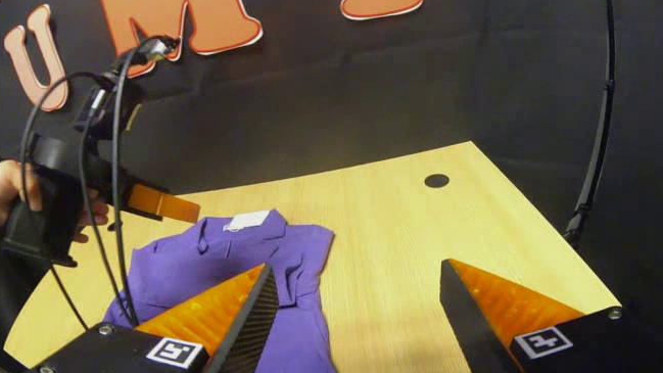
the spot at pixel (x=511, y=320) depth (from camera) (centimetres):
9
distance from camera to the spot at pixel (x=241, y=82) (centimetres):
61
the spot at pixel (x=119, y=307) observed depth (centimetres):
46
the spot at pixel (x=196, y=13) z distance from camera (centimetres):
49
